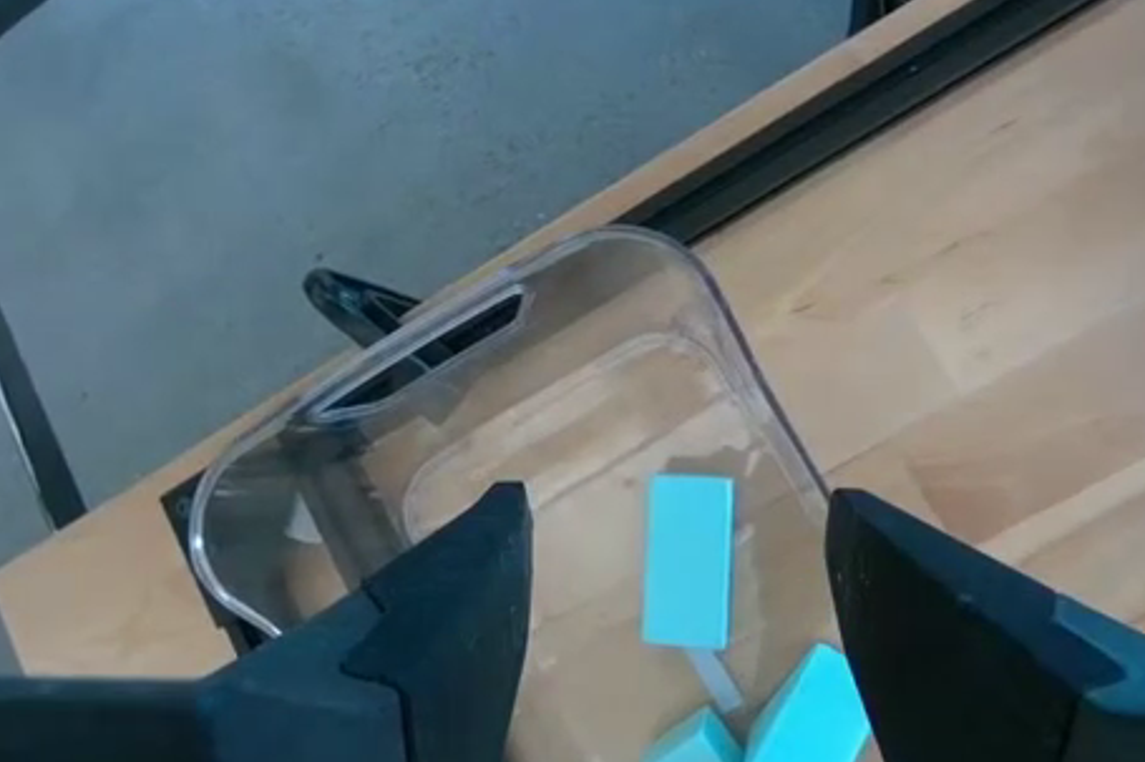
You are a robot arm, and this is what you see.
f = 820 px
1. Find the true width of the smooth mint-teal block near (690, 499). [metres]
0.031
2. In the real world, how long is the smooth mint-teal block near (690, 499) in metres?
0.063
